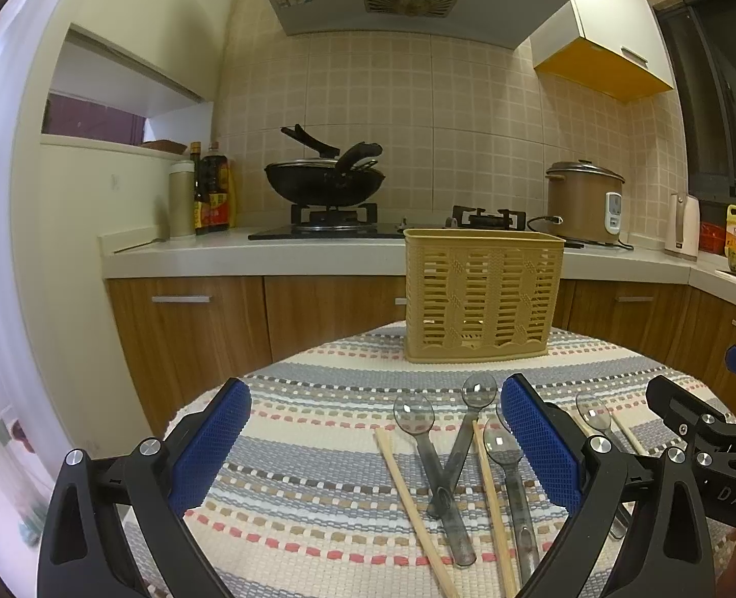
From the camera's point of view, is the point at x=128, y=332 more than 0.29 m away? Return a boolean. true
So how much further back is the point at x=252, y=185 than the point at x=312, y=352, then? 0.646 m
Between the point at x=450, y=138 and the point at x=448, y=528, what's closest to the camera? the point at x=448, y=528
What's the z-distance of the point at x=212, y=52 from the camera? 0.790 m
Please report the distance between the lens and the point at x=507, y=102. 0.938 m
